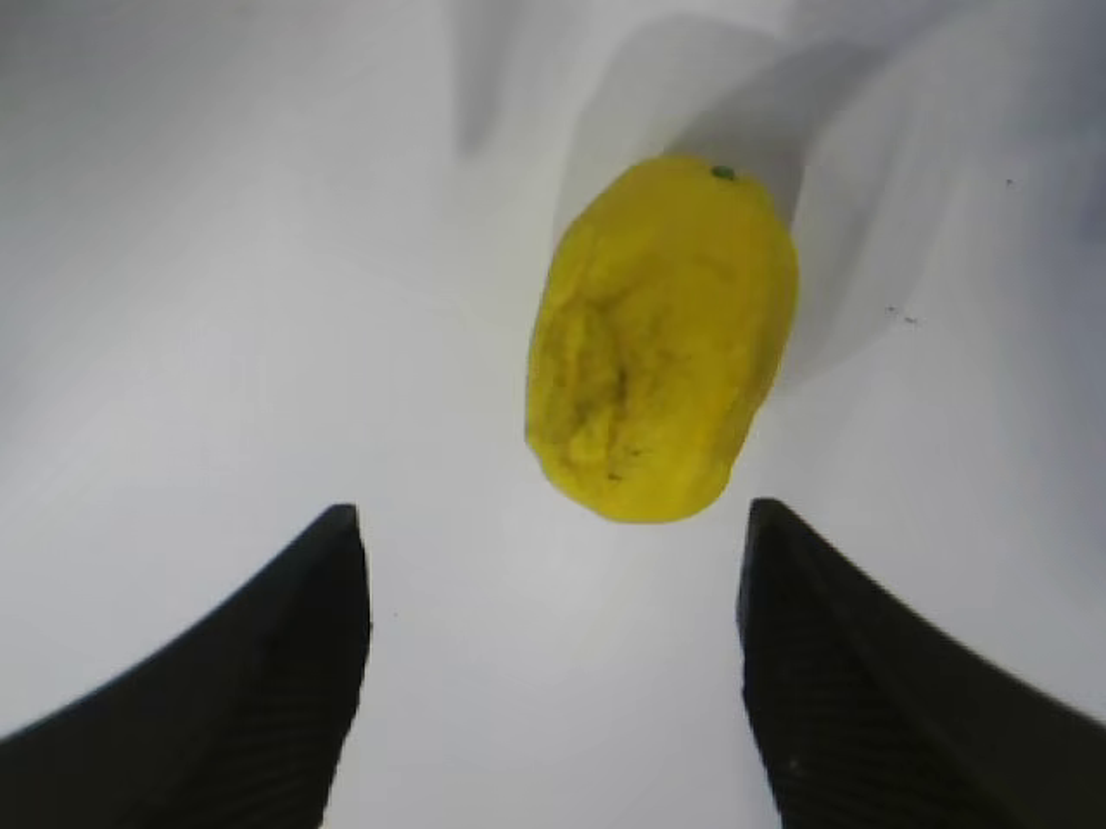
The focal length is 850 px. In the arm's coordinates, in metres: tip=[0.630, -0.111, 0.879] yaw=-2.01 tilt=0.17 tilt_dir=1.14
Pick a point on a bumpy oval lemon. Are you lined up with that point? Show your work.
Bumpy oval lemon: pixel (666, 311)
Spot straight below the gripper: (580, 432)
Error right in the image ≈ 0.014 m
Error up in the image ≈ 0.026 m
Image right, in the arm's axes = (cos(yaw), sin(yaw)) = (cos(-2.01), sin(-2.01)) = (-0.425, -0.905)
Image up, in the arm's axes = (-sin(yaw), cos(yaw)) = (0.905, -0.425)
Move = error right × image right + error up × image up = 0.014 × (-0.425, -0.905) + 0.026 × (0.905, -0.425) = (0.018, -0.024) m
Goal = tip + move = (0.630, -0.111) + (0.018, -0.024) = (0.648, -0.135) m
Length of the move = √(0.018² + (-0.024)²) = 0.030 m
Lined up (within 0.02 m)? 0.030 ≥ 0.02, so no
